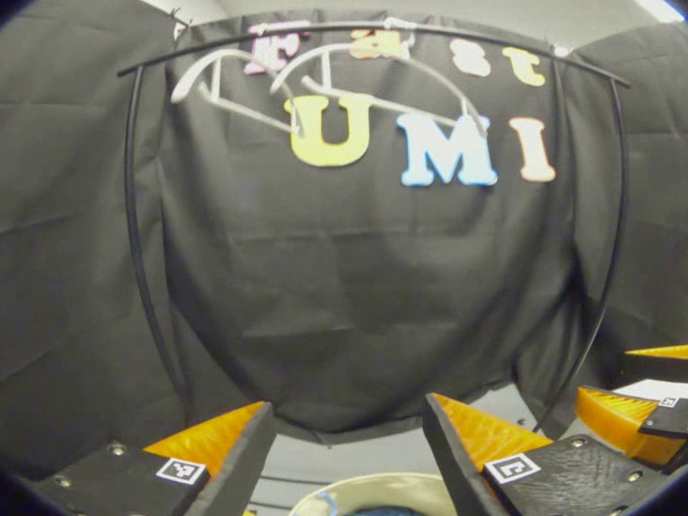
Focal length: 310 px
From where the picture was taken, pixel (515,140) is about 85.7 cm away.
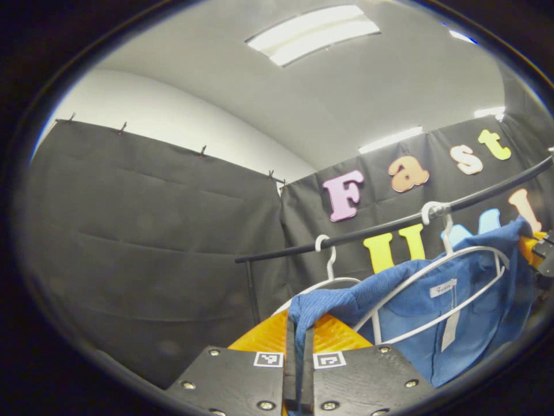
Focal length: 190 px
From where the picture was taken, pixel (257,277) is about 102.1 cm away.
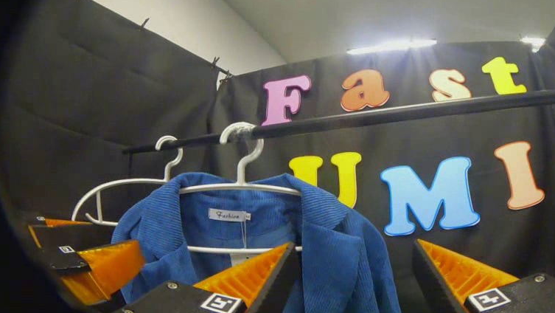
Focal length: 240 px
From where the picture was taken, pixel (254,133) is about 30.3 cm away.
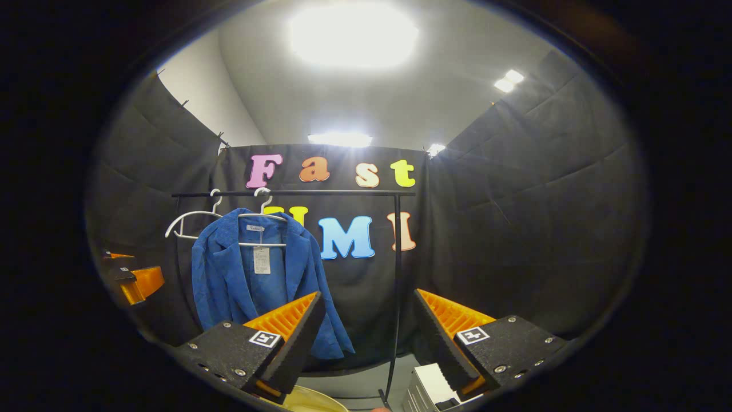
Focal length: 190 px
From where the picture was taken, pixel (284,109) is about 199.4 cm away.
